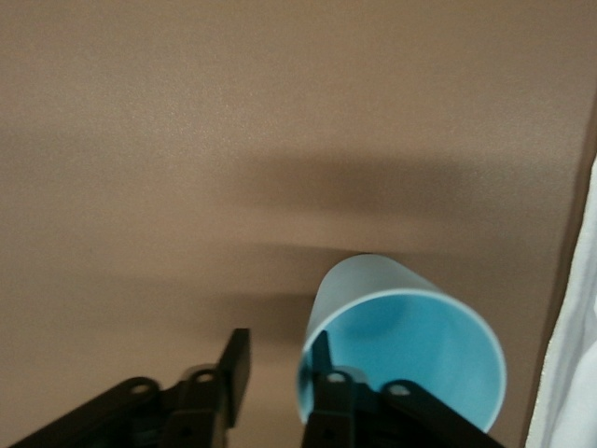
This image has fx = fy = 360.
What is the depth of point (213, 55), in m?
0.184
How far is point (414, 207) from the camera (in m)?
0.200
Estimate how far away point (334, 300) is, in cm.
14.6
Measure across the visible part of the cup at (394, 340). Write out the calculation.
Actual size ~ 7.7 cm
Endpoints: (306, 336), (499, 345)
Size in pixels = sqrt((499 - 306)**2 + (345 - 336)**2) = 193 px
